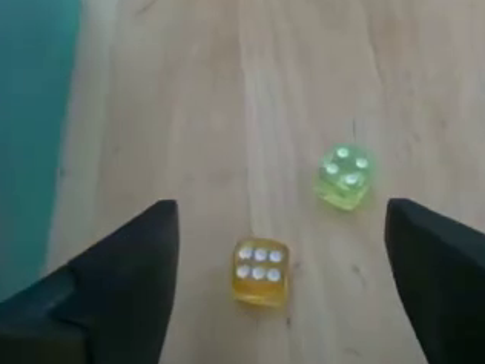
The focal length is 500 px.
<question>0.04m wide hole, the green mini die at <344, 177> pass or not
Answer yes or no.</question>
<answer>Yes.</answer>
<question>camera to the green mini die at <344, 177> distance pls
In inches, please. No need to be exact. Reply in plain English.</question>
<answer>The camera is separated from the green mini die at <344, 177> by 5in.</answer>
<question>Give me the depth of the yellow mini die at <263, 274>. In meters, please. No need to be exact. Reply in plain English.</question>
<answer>Measured from the camera, the yellow mini die at <263, 274> is 0.12m away.</answer>
